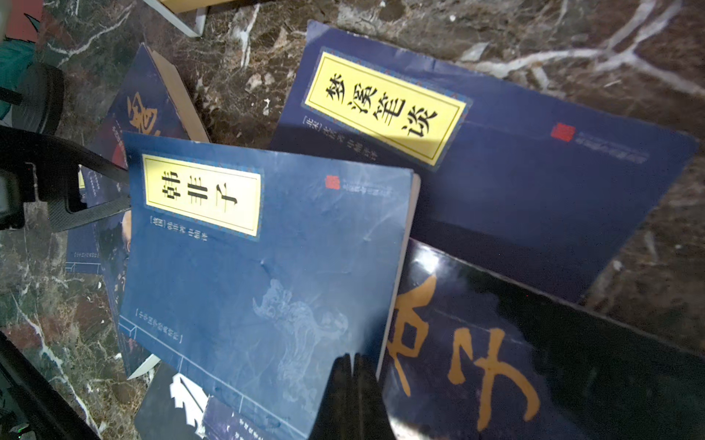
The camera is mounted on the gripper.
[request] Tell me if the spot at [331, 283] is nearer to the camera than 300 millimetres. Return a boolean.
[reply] true
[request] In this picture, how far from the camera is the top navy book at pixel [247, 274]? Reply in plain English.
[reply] Estimated at 131 millimetres.
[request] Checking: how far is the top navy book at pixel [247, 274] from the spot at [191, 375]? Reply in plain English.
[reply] Approximately 71 millimetres.
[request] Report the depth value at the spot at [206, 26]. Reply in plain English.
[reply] That's 224 millimetres.
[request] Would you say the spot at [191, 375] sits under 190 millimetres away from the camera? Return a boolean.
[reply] true
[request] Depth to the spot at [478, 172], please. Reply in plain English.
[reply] Maybe 116 millimetres.
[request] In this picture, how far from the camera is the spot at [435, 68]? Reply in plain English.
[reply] 123 millimetres, roughly.
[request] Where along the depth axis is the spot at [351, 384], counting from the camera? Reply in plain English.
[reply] It's 74 millimetres away.
